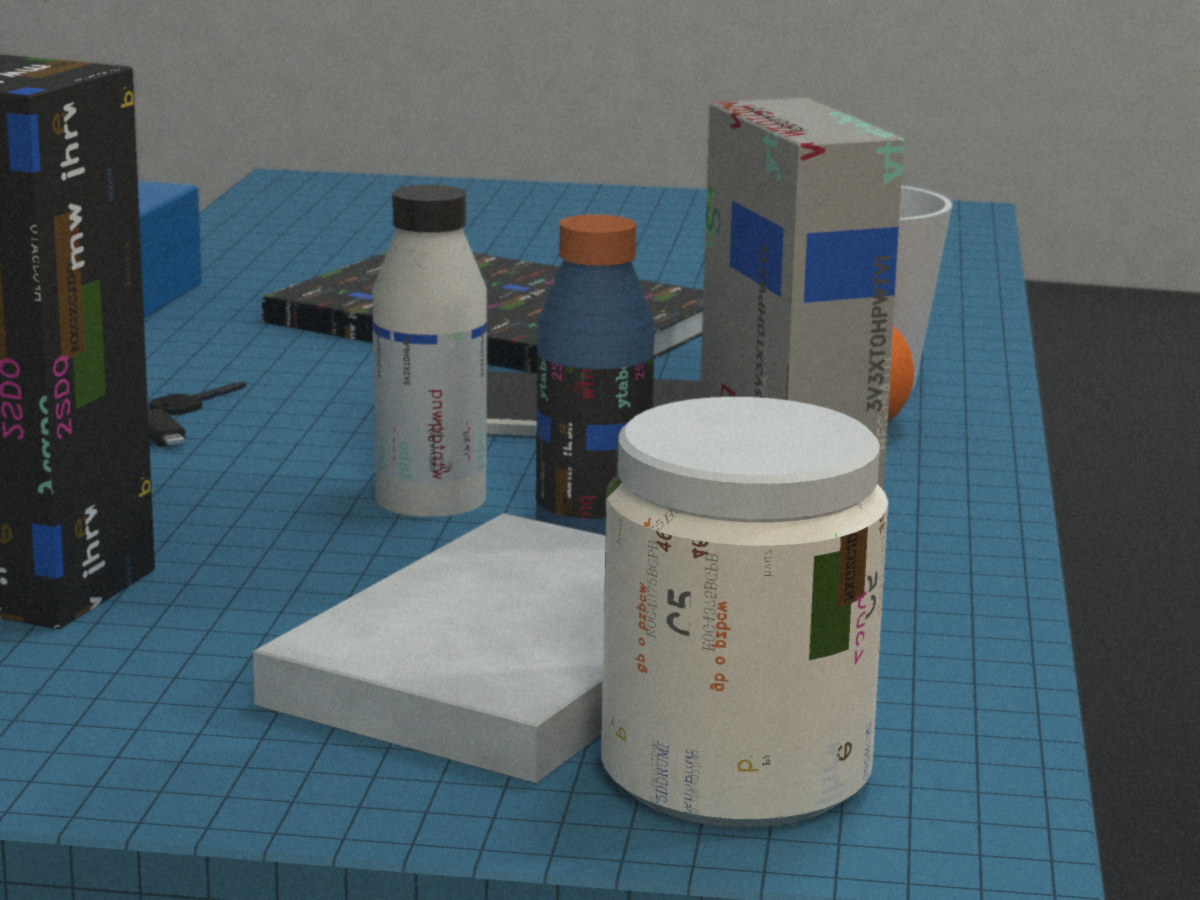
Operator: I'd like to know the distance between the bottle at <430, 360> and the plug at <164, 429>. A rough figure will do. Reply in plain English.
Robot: I'd say 162 mm.
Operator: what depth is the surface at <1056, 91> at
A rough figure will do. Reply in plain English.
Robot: It's about 3843 mm away.
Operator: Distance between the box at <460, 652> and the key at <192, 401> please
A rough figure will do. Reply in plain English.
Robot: Close to 361 mm.
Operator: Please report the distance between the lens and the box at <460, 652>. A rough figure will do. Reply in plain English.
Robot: The camera is 822 mm from the box at <460, 652>.
